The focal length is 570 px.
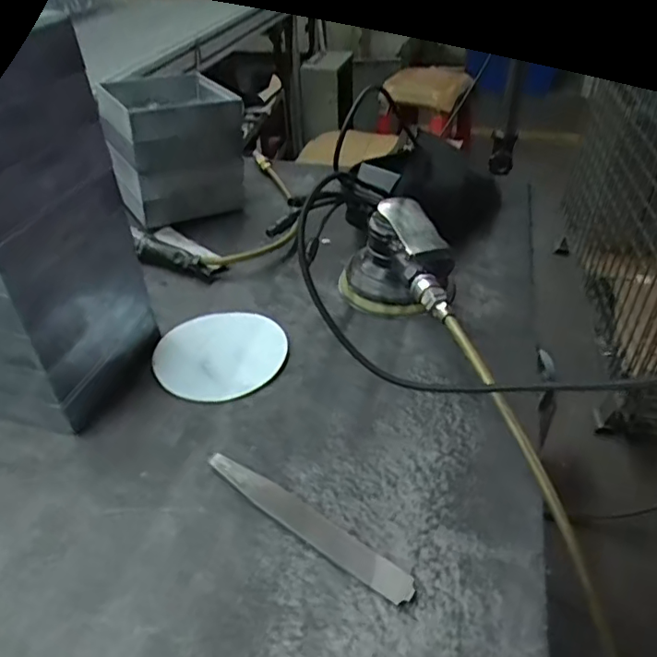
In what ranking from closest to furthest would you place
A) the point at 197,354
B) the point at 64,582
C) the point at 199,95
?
the point at 64,582 → the point at 197,354 → the point at 199,95

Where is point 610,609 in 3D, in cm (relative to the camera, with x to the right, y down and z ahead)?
(57.8, 57.6, 116.0)

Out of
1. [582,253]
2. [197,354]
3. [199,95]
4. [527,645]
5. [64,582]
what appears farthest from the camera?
[582,253]

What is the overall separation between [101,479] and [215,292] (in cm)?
25.1

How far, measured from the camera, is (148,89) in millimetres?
741

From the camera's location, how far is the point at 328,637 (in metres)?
0.322

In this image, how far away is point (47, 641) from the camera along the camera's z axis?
322 mm

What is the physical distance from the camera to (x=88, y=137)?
0.410 m

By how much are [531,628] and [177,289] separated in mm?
450

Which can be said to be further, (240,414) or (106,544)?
(240,414)

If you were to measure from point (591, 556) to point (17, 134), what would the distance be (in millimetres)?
1276

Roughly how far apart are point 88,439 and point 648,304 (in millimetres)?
1362

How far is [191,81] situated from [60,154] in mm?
421

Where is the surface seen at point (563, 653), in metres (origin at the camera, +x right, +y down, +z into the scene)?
(0.387, 0.536, 0.932)

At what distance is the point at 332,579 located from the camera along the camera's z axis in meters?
0.346

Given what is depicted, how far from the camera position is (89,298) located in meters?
0.436

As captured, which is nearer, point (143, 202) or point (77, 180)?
point (77, 180)

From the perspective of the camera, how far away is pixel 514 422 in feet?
1.268

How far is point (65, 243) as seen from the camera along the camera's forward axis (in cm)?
40.8

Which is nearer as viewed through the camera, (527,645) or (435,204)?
(527,645)

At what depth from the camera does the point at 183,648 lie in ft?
1.037

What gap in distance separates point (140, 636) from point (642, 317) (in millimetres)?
1428

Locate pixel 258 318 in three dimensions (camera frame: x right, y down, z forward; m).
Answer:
(-0.068, -0.009, 0.549)
